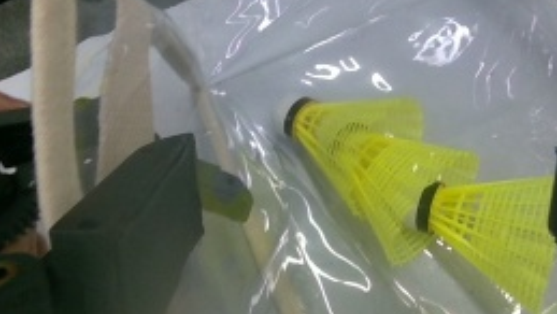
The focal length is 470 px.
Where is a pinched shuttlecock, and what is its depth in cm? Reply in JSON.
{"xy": [394, 166], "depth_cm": 22.3}
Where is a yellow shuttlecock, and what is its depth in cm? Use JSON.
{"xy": [321, 123], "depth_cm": 24.5}
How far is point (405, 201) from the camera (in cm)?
22.0
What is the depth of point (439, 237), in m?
0.240
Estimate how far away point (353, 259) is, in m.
0.240
